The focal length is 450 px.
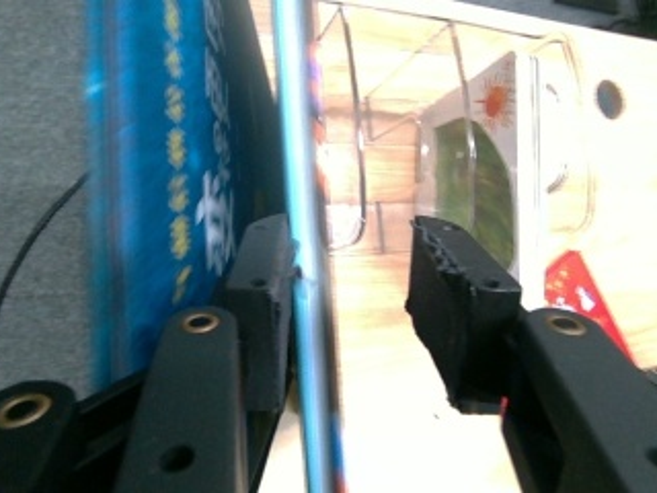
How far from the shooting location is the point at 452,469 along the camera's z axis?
1.352ft

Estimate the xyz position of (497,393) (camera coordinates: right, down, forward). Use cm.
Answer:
(3.1, 2.7, 8.4)

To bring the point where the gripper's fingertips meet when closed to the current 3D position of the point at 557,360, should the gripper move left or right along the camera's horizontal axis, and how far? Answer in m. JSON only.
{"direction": "right", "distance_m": 0.028}

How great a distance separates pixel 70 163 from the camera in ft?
2.856

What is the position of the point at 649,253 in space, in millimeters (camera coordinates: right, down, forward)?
(381, 9, 544)

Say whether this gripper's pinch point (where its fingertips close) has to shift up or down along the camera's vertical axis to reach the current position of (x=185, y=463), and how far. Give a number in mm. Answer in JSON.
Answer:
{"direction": "down", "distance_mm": 23}

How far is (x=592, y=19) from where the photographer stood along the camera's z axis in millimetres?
1552

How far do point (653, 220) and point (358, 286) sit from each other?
1.333 ft

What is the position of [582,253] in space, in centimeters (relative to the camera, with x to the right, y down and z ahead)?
(27.8, 0.8, 50.1)

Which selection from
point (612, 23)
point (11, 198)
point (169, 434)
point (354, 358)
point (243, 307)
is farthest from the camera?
point (612, 23)

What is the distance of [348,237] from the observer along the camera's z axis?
15.37 inches

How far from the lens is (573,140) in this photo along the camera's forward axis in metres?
0.316

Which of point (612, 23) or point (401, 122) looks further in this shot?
point (612, 23)

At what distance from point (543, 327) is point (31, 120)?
3.377 ft

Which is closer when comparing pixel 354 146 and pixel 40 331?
pixel 354 146

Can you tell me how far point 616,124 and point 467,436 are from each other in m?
0.406

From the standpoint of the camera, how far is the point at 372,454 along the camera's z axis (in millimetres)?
382

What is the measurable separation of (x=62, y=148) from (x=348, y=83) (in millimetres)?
721

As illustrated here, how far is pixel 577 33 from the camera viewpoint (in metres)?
0.531

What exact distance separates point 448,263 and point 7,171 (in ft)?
3.242

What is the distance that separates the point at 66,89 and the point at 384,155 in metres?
0.785

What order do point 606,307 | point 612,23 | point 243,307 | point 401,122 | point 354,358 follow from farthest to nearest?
point 612,23, point 606,307, point 401,122, point 354,358, point 243,307

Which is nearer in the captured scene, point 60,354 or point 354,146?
point 354,146

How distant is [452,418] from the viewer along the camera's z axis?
0.416 meters

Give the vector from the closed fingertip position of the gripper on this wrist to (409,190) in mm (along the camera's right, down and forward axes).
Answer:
(70, -55, 307)

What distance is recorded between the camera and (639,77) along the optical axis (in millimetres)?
567

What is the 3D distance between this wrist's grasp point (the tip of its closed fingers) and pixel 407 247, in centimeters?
30.8
